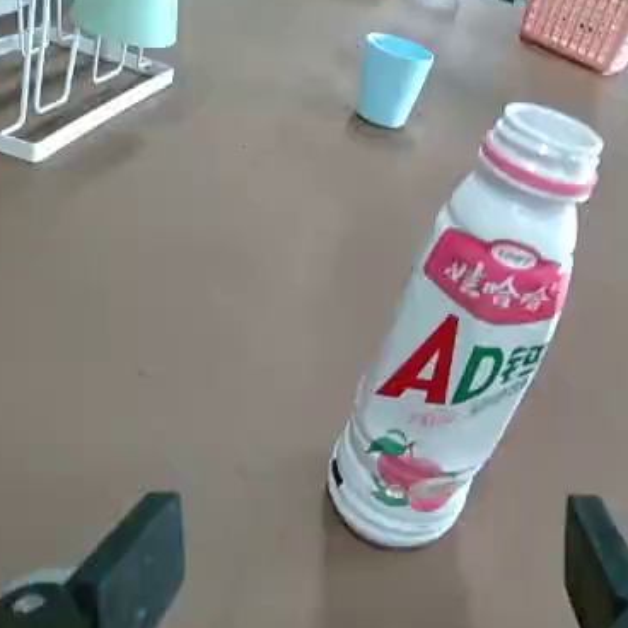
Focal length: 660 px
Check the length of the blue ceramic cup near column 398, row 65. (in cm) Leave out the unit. 10.4
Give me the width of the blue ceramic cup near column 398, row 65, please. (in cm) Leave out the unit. 6.5
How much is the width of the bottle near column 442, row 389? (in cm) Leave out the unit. 5.8
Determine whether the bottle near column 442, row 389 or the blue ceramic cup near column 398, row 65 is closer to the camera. bottle
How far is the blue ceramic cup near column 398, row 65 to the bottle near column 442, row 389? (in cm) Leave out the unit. 51.6
